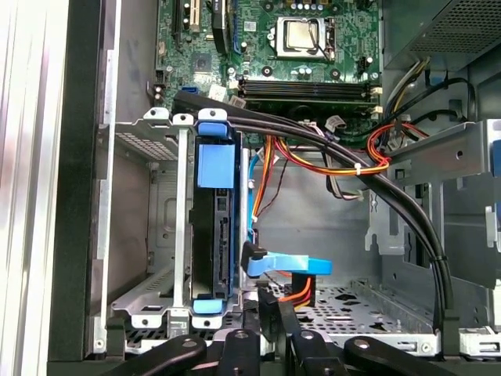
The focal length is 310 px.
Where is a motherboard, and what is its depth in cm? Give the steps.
Position in the image: (293, 59)
Edge pixels: (156, 63), (379, 63)
Size in pixels = 379 - 156 = 223 px
Real size ~ 24.4 cm
Depth = focal length * real size / size in pixels = 310 * 24.4 / 223 = 33.9 cm
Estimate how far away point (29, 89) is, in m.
0.35
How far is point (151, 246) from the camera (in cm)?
33.2
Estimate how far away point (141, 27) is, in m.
0.28
